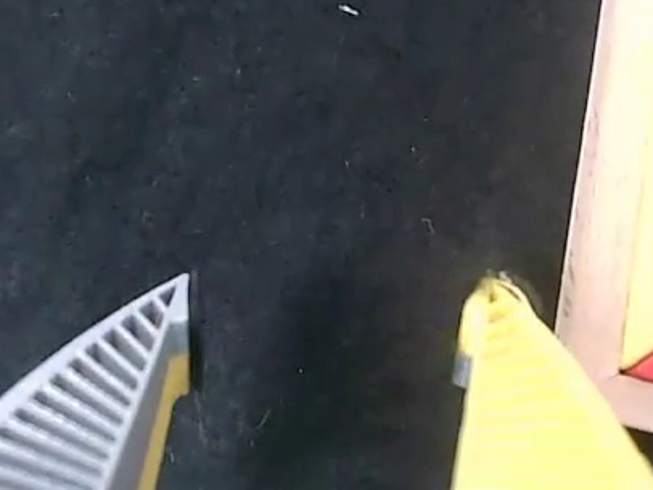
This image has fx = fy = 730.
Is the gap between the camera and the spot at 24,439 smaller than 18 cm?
yes

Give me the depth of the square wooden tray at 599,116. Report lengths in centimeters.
around 15.8 cm

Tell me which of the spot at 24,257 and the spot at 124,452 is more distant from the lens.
the spot at 24,257

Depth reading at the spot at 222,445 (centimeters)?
around 14.9 cm

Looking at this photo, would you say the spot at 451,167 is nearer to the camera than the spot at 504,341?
no

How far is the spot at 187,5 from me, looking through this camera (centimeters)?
around 16.3 cm

